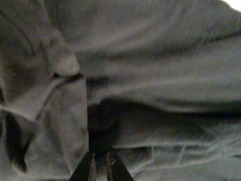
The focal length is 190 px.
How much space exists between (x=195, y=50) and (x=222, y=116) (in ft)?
0.245

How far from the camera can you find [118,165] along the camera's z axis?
0.075 meters

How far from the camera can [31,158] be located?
0.148m

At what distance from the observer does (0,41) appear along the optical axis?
12.6cm

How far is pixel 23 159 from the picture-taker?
147 millimetres

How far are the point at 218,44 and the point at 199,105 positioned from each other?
55 millimetres

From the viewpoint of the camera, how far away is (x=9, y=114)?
0.473 ft

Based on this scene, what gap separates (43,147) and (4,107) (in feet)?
0.145

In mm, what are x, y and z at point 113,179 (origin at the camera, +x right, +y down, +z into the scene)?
(-3, 31, 65)

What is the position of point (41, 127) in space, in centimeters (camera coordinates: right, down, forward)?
(-6.4, 3.0, 14.9)

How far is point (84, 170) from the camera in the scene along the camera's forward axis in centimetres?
7.1

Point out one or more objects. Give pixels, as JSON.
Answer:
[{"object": "shirt", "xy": [150, 62]}]

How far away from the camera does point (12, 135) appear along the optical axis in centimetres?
14.6

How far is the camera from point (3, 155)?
0.143 metres
